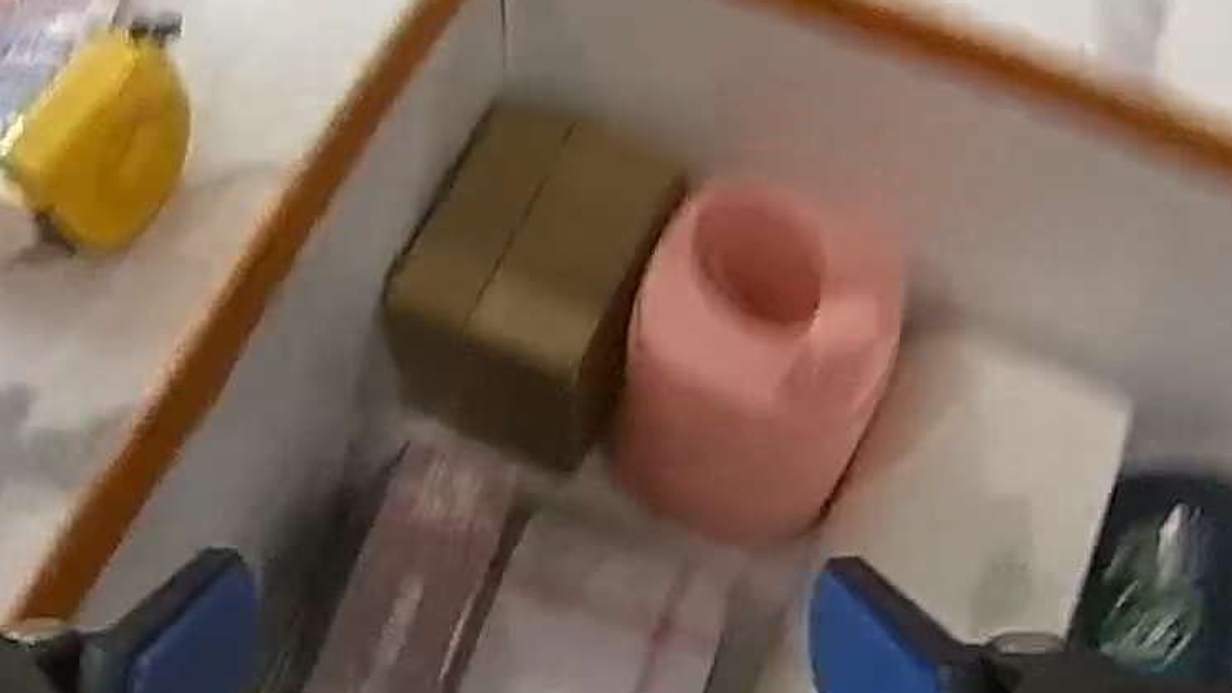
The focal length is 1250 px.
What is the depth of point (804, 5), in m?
0.226
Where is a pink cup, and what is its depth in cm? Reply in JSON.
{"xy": [761, 361], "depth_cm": 23.0}
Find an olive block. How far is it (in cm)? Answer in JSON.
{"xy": [531, 293], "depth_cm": 25.2}
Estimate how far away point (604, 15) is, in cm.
24.9
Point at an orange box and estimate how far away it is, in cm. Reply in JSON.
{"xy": [1100, 98], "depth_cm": 21.0}
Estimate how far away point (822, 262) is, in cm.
24.0
